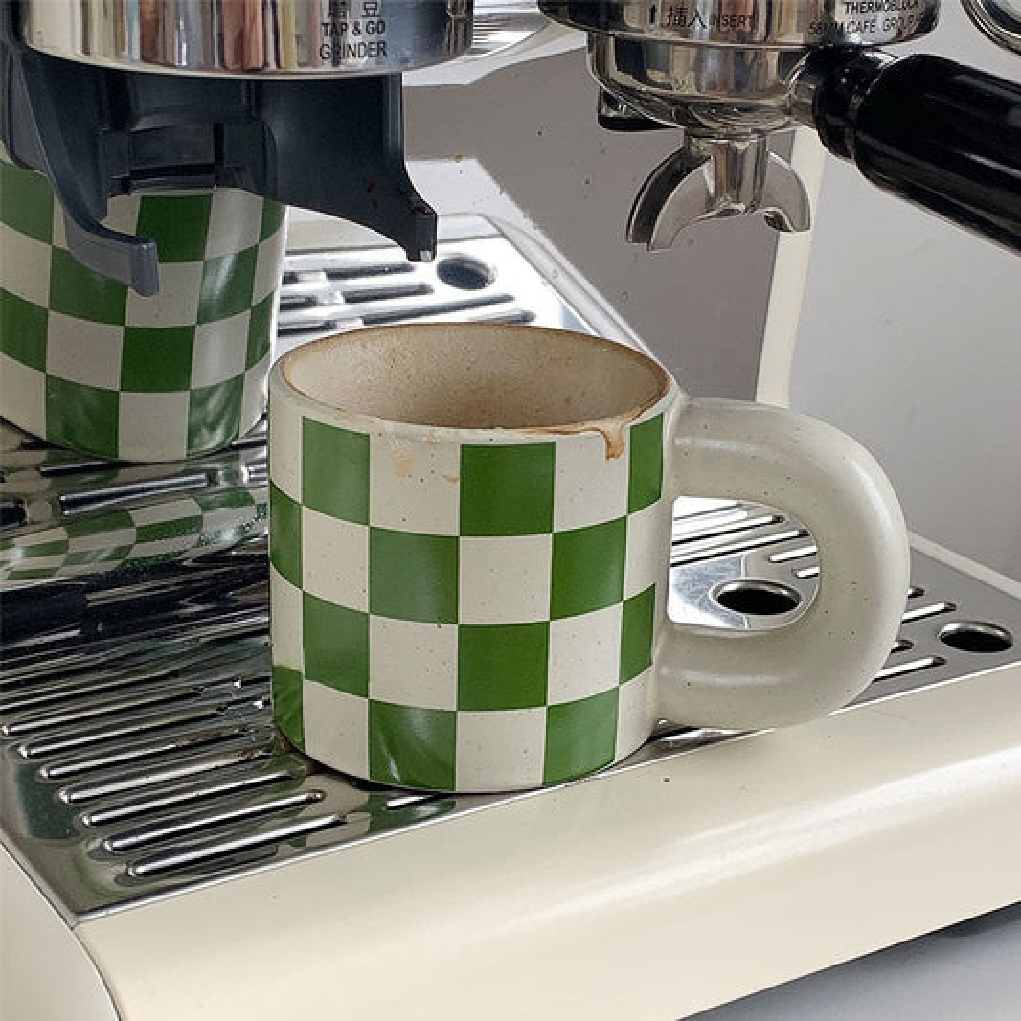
Can you estimate how wide the checkerboard ceramic mug at (541,554) actually is (centimetres)?
9.3
Need the mug rim at (477,433)'s length. Answer in centimetres.
8.1
